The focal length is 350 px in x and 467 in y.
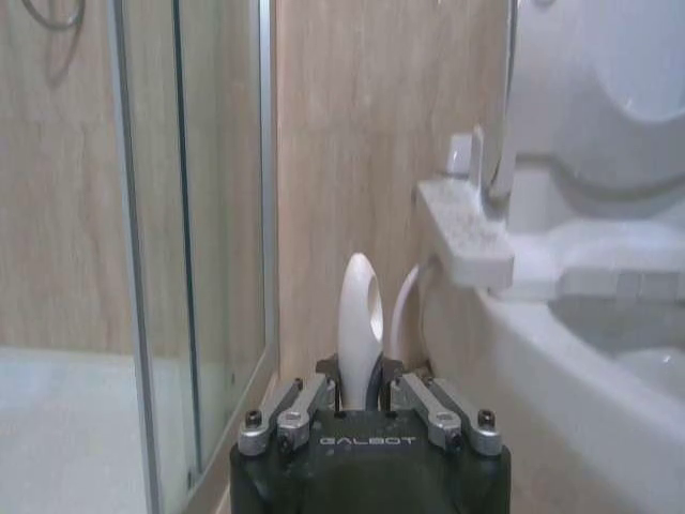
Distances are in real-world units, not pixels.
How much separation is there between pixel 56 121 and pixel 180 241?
64.8cm

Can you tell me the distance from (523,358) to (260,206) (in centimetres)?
59.9

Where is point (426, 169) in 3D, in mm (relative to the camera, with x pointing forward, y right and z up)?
(815, 191, 157)

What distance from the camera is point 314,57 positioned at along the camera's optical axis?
0.803m

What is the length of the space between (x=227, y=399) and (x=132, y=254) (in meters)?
0.349

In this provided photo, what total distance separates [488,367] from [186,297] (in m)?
0.425

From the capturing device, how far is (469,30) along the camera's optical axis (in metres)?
0.783

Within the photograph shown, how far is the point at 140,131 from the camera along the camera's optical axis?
359 mm

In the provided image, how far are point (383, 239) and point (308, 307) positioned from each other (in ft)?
0.717

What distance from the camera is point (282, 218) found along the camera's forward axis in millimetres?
833

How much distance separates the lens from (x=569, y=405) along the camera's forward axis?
332mm

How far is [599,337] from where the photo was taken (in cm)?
52.4

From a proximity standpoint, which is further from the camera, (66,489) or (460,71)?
(460,71)

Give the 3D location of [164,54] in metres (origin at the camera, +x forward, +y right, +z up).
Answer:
(0.393, -0.205, 0.174)

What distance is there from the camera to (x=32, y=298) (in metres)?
0.896

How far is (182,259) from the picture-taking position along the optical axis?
18.65 inches

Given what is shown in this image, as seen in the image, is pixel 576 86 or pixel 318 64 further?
pixel 318 64

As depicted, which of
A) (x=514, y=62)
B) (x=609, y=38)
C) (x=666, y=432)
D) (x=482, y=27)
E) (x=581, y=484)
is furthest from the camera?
(x=482, y=27)

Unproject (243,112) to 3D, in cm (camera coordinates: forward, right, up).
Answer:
(70.4, -20.6, 22.2)

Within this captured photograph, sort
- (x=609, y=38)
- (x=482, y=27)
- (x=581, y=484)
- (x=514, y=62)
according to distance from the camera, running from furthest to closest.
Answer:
(x=482, y=27)
(x=609, y=38)
(x=514, y=62)
(x=581, y=484)

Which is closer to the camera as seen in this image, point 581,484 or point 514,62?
point 581,484

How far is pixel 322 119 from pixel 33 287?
811 millimetres

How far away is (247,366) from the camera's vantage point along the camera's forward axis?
2.583ft
